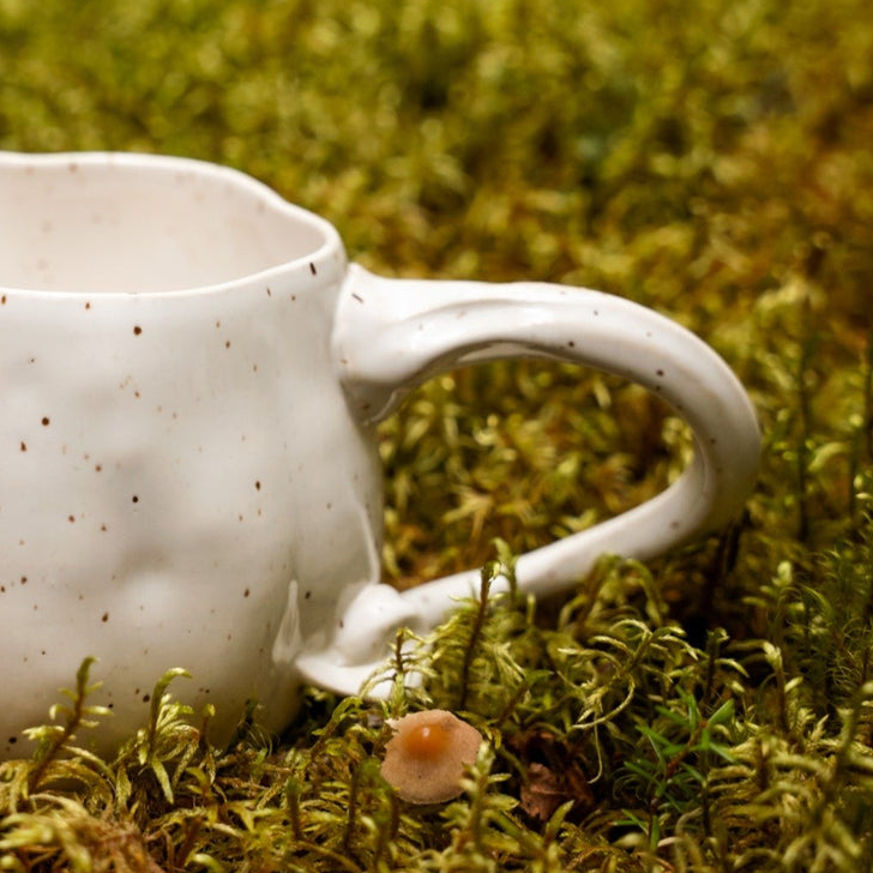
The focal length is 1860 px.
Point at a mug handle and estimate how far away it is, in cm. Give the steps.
Pixel: (540, 331)
Edges: (297, 663), (723, 362)
Apparent size = √((723 - 297)² + (663 - 362)²) = 522 px
Real size ≈ 7.1 cm
Distance from the camera = focal length × real size / apparent size = 1860 × 7.1 / 522 = 25.3 cm
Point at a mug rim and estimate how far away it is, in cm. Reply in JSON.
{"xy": [60, 160], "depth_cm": 30.2}
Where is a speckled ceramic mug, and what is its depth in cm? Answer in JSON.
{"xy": [113, 445], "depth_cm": 24.0}
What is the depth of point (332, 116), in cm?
41.8
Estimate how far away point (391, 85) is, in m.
0.422
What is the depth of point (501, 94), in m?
0.415
